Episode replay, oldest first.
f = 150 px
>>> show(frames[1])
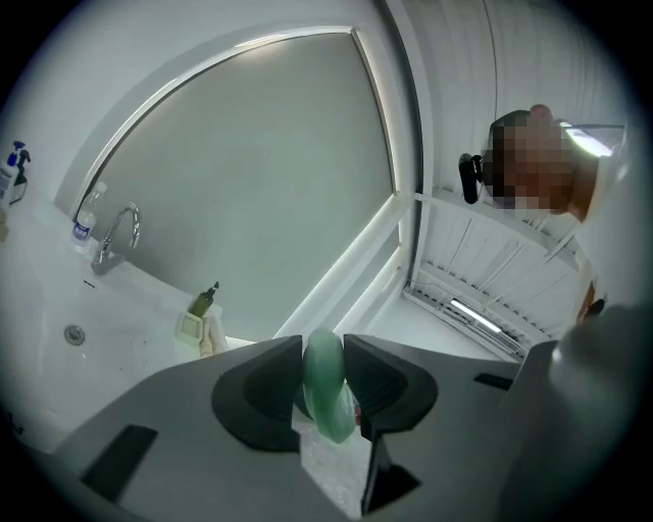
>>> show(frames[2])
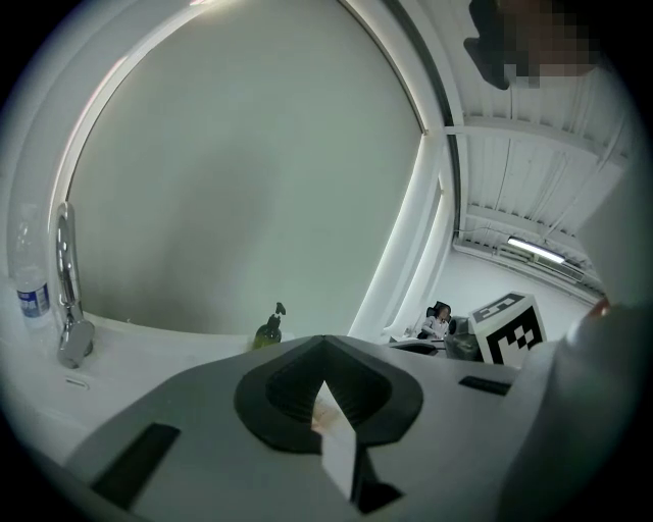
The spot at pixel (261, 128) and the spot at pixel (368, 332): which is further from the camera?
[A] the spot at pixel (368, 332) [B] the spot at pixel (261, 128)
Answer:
A
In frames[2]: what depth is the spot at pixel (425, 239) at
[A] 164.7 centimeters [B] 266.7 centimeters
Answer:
A
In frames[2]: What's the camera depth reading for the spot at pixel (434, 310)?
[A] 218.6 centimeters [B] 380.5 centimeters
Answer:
A
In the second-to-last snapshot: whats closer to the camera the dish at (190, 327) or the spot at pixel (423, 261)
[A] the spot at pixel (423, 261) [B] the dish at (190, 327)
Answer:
B
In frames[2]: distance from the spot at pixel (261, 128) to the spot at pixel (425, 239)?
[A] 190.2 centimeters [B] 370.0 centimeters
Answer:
A
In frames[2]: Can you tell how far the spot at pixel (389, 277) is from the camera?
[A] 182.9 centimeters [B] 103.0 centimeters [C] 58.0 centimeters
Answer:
B
